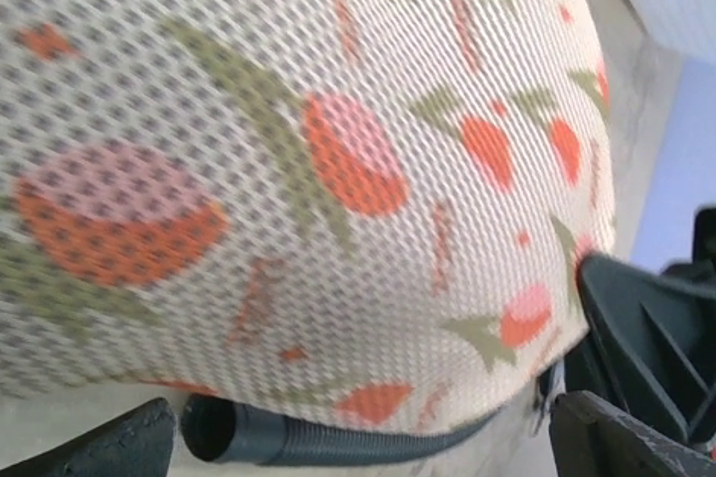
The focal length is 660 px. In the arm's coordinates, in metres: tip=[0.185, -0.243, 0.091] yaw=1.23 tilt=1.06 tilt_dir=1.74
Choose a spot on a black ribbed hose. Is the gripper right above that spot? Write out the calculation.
Black ribbed hose: at (233, 432)
Where the gripper would land: (328, 392)
Gap right in the picture: about 0.018 m (measured parallel to the ground, though from here the point appears left of the landing spot)
Gap up in the picture: about -0.042 m
Picture right, in the arm's axes = (cos(yaw), sin(yaw)) = (cos(1.23), sin(1.23)) = (0.334, 0.942)
Picture up, in the arm's axes = (-sin(yaw), cos(yaw)) = (-0.942, 0.334)
Move = gap right * picture right + gap up * picture up = 0.018 * (0.334, 0.942) + (-0.042) * (-0.942, 0.334) = (0.046, 0.003) m
Target = tip + move = (0.185, -0.243) + (0.046, 0.003) = (0.231, -0.240) m
Distance to move = sqrt(0.046^2 + 0.003^2) = 0.046 m
Lined up (within 0.02 m)? 0.046 >= 0.02, so no
